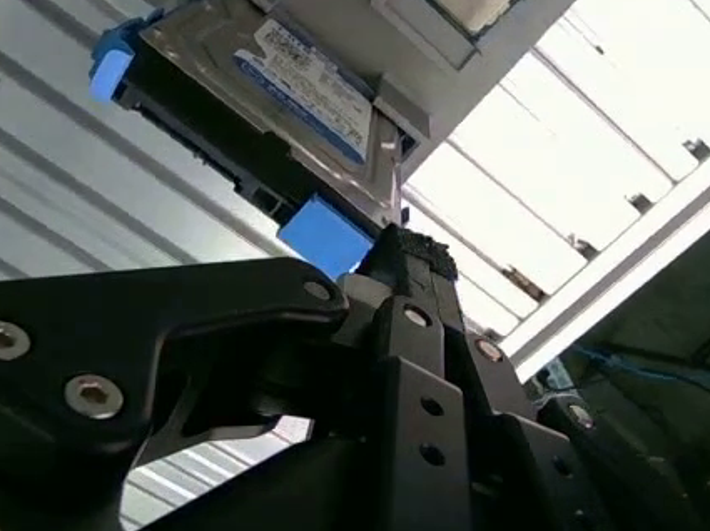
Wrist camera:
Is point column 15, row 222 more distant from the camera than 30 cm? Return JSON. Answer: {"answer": true}
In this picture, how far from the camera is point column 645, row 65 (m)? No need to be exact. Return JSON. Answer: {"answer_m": 0.34}
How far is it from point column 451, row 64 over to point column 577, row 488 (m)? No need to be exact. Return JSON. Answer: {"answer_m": 0.27}
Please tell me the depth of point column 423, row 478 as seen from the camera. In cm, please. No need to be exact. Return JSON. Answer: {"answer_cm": 8}
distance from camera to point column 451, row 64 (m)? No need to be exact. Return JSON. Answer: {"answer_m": 0.33}
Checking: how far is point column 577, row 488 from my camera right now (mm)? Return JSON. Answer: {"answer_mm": 88}
